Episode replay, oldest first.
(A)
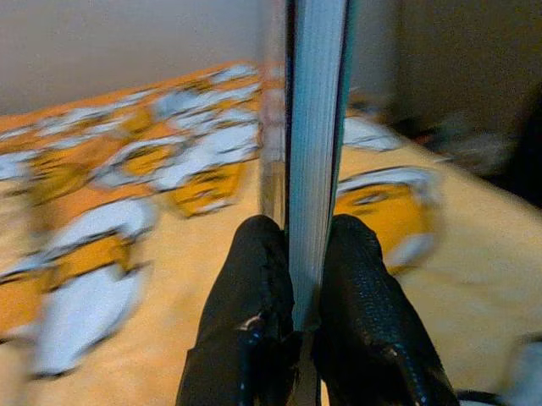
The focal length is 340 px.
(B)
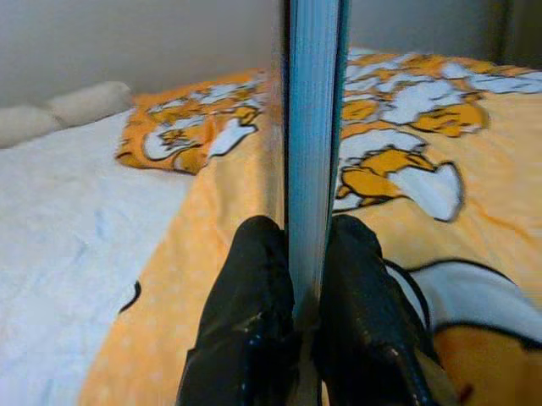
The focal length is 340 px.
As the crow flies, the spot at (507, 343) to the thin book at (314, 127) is 0.258 m.
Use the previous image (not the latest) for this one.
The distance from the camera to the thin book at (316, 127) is 0.070 m.
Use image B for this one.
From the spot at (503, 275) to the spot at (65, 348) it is 0.403 m.
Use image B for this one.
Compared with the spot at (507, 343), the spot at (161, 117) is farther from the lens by 0.742 m.
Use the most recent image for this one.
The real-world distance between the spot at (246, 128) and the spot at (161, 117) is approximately 0.554 m.
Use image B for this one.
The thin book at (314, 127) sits 0.070 m from the camera.
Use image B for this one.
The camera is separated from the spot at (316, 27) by 0.065 m.
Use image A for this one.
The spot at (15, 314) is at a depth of 0.305 m.
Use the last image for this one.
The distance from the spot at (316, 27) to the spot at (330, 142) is 0.022 m.
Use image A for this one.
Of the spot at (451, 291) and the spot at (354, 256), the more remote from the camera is the spot at (451, 291).
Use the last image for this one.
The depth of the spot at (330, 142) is 0.071 m.
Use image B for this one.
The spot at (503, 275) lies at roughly 0.272 m from the camera.
